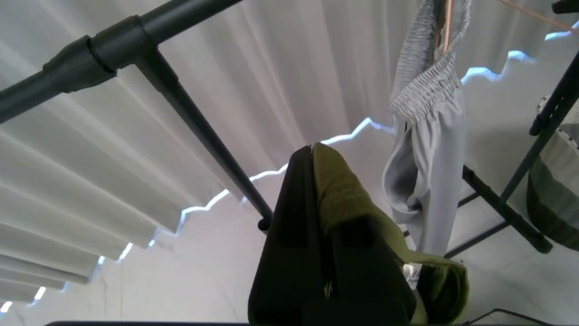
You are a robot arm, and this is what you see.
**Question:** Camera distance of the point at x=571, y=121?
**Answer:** Approx. 90.6 centimeters

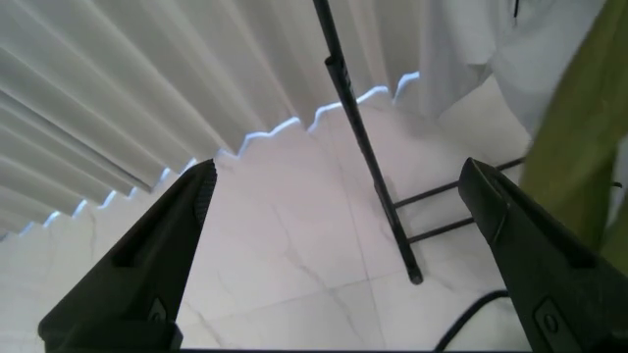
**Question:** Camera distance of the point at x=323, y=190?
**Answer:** Approx. 133.3 centimeters

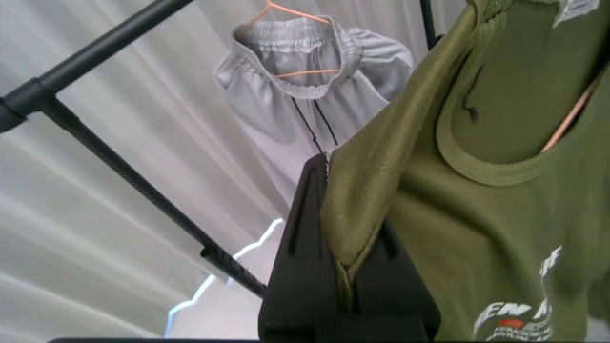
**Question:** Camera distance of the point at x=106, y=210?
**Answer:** Approx. 113.0 centimeters

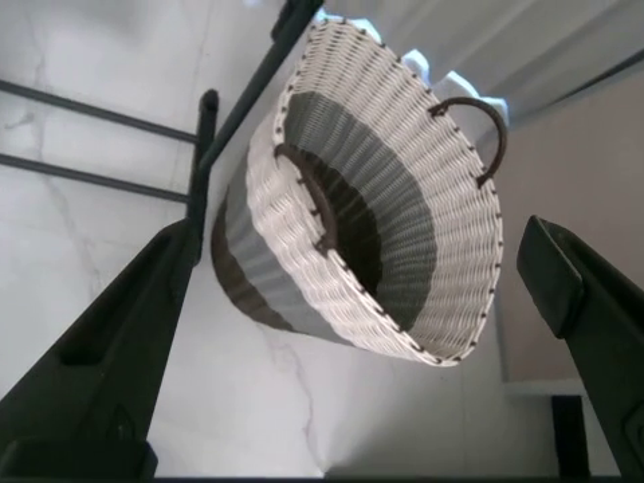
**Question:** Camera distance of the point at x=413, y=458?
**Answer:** Approx. 101.8 centimeters

